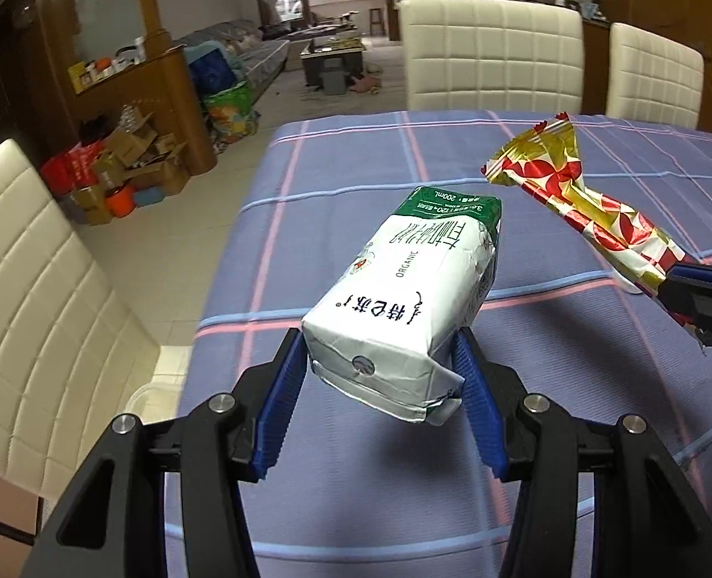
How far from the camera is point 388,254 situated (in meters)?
0.124

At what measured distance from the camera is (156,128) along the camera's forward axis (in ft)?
5.901

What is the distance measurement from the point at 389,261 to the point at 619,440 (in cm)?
9.3

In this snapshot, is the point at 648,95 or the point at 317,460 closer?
the point at 317,460

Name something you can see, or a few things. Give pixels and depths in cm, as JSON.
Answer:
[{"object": "purple plaid tablecloth", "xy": [358, 501], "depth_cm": 17.3}]

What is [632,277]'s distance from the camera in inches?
4.98

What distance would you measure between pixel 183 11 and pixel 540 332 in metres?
4.528

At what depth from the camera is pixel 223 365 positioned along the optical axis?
24.3 cm

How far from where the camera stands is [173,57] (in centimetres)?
151.6

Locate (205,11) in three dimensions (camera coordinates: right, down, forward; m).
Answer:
(-2.063, -3.505, 3.085)

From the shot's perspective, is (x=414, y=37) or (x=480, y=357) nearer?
(x=480, y=357)

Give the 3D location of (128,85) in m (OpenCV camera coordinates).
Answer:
(-1.479, -1.228, 1.556)

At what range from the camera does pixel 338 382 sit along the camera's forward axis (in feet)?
0.387

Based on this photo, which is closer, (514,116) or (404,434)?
(404,434)

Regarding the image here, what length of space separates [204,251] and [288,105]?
6.280 ft

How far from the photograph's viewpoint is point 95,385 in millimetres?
435

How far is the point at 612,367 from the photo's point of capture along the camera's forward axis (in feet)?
0.644

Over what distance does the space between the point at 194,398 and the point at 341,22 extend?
5.784 metres
